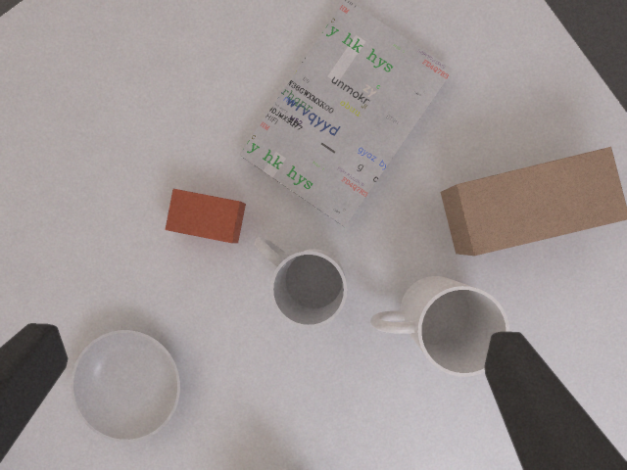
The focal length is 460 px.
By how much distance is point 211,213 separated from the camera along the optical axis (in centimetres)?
48.8

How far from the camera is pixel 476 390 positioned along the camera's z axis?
0.50 metres

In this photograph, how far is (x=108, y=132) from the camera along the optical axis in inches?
20.79

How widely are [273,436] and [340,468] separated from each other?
0.266 ft

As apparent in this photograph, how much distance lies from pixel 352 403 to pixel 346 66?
0.37 meters

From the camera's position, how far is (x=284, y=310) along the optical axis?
0.43 meters

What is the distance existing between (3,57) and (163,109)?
19.8 cm

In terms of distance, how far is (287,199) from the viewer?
517 mm

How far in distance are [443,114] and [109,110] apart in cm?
37.6

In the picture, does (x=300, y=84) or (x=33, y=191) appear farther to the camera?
(x=33, y=191)

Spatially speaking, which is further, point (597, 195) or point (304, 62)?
point (304, 62)

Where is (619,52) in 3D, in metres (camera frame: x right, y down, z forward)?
(0.785, -0.468, 1.189)

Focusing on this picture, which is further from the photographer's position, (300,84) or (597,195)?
(300,84)

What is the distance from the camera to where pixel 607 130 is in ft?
1.64

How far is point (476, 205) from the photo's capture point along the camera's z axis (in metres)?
0.44

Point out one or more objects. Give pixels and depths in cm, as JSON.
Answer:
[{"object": "block", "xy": [205, 215], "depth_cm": 48.9}, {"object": "box", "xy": [535, 203], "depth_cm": 43.4}, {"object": "mug", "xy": [447, 323], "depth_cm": 50.2}, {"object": "bowl", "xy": [125, 386], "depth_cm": 51.9}]

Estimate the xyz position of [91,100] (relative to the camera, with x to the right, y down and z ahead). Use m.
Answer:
(-0.253, -0.154, 0.529)

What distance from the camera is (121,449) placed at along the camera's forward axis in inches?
20.58
